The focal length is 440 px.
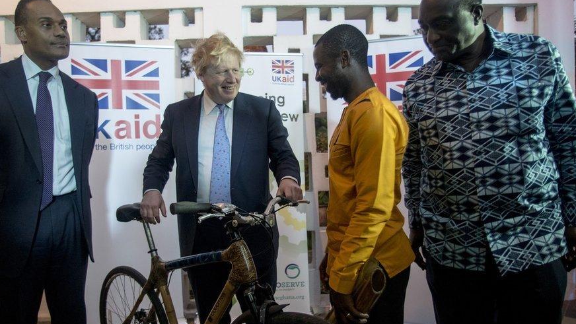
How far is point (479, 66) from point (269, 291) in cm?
109

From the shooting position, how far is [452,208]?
1.51 m

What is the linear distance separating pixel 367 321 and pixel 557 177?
2.57ft

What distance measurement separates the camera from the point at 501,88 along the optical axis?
1420 mm

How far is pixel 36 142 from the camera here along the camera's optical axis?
6.57 feet

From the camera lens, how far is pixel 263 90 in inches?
127

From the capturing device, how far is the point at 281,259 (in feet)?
10.6

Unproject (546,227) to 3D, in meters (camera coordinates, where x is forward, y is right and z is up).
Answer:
(1.40, 0.82, -0.21)

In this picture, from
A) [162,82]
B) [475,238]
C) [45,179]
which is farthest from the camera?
[162,82]

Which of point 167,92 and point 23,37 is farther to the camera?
point 167,92

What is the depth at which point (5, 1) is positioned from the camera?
3411 mm

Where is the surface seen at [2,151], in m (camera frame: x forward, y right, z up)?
(1.96, -1.26, 0.05)

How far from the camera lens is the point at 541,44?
1446mm

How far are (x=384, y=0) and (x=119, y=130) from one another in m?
2.19

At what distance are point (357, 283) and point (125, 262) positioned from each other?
2.22 meters

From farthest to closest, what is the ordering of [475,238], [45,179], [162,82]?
[162,82]
[45,179]
[475,238]

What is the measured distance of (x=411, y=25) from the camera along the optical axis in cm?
346

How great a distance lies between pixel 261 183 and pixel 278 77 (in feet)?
4.03

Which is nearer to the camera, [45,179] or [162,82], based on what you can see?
[45,179]

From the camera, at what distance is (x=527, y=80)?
55.2 inches

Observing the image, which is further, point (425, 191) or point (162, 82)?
point (162, 82)

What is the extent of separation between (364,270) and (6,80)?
5.85 ft

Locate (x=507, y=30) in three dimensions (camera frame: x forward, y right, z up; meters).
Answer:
(3.52, 1.74, 1.04)
